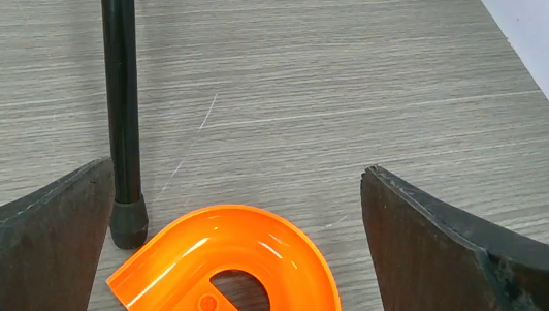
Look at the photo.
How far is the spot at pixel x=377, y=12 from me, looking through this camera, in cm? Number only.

34.2

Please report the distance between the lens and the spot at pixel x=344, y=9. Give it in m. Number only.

0.337

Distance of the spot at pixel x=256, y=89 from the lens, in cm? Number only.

28.5

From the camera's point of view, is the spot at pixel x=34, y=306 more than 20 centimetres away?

No

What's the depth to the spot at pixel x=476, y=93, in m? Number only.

0.315

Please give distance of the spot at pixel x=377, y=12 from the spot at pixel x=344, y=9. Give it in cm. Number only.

2.6

